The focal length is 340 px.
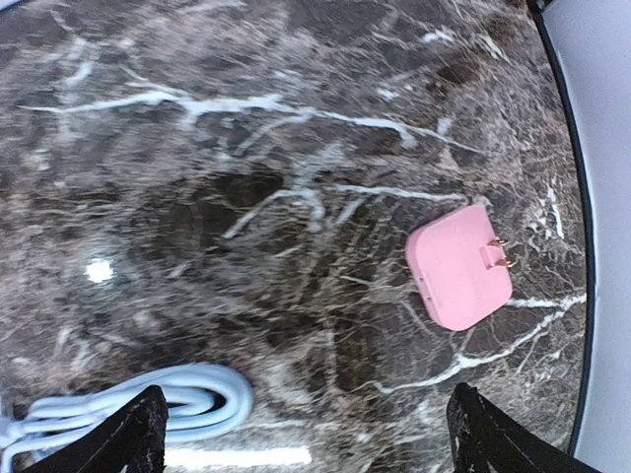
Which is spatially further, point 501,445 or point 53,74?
point 53,74

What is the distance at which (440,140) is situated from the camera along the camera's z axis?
197mm

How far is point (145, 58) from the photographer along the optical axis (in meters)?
0.18

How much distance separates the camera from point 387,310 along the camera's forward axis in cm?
19.0

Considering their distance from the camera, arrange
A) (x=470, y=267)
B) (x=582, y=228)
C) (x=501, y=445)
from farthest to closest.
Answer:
(x=582, y=228)
(x=470, y=267)
(x=501, y=445)

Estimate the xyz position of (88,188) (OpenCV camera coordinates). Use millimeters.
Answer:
(-136, -30, 179)

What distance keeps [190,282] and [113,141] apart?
101 mm

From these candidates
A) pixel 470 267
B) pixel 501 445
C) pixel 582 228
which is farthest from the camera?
pixel 582 228

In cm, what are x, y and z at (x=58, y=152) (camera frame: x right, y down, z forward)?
(-16.5, -5.6, 17.8)

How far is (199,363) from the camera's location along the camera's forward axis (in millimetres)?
181

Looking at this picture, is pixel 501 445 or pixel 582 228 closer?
pixel 501 445

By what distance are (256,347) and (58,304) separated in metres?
0.13

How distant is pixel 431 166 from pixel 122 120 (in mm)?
195

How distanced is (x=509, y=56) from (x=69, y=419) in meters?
0.40

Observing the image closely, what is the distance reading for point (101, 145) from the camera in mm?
181

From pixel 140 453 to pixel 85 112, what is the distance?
204mm

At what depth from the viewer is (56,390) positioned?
6.75 inches

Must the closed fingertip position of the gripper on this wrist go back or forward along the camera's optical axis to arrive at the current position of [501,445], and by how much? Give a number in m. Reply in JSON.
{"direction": "back", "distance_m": 0.033}

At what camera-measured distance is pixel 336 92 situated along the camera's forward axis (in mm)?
193

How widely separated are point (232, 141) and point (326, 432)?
18.4 centimetres

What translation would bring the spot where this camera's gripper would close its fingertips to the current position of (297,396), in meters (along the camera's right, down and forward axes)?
(-0.006, 0.042, 0.091)

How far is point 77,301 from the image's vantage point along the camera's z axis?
0.578 feet

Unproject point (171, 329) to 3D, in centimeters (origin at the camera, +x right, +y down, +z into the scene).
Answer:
(-7.9, 5.4, 18.0)

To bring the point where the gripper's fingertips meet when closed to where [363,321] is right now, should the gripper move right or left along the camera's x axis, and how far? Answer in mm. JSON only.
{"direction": "right", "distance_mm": 32}

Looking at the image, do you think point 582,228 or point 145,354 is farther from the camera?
point 582,228

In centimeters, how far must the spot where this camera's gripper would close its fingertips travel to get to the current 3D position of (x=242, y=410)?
9.3

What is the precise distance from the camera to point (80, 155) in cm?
17.9
